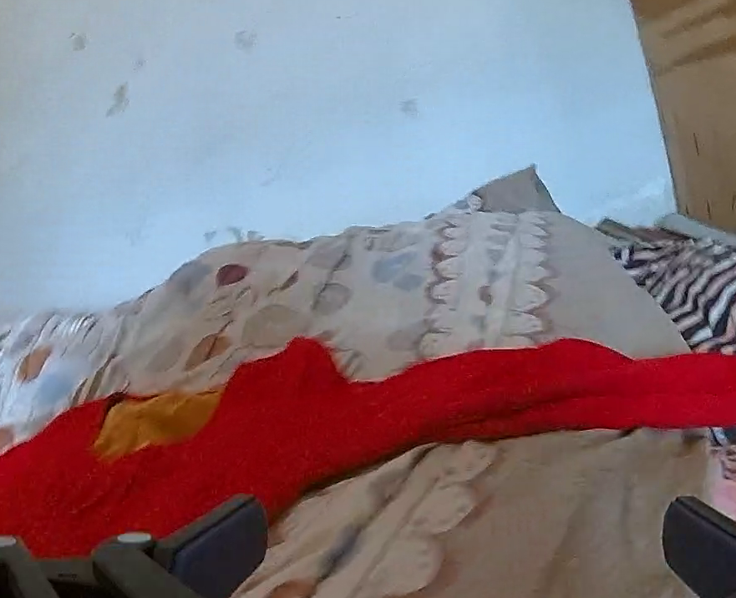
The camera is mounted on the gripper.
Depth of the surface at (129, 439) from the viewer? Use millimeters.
504 mm.

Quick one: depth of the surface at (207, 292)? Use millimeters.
783 mm.

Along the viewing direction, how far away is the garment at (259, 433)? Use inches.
17.2 in.

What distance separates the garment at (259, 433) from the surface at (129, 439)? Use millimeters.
150 mm.

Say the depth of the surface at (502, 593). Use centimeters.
20.5 cm.

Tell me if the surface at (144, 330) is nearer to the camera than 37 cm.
No.

